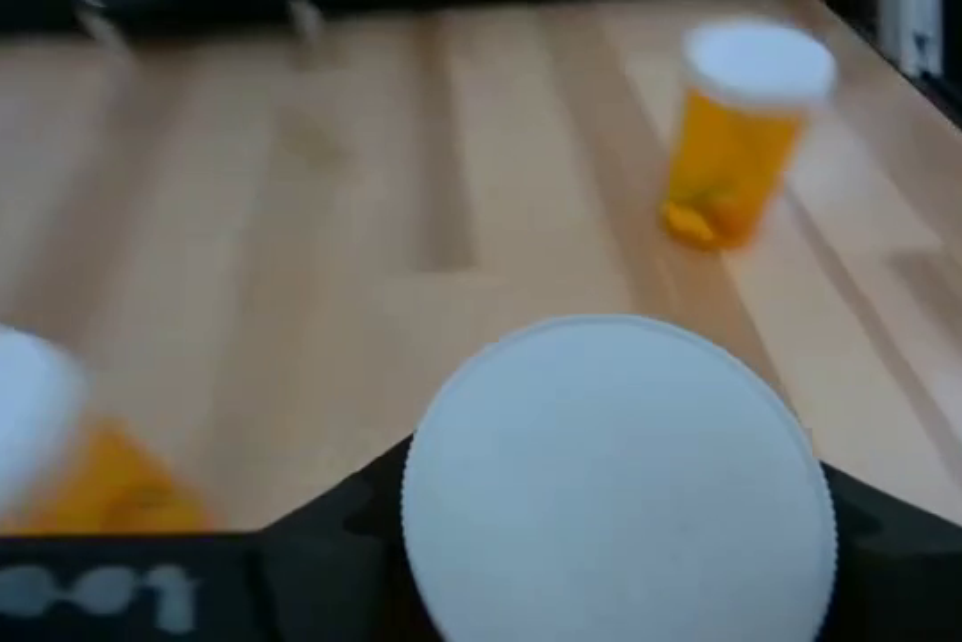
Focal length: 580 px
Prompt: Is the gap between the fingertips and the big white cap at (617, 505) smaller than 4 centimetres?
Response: Nope.

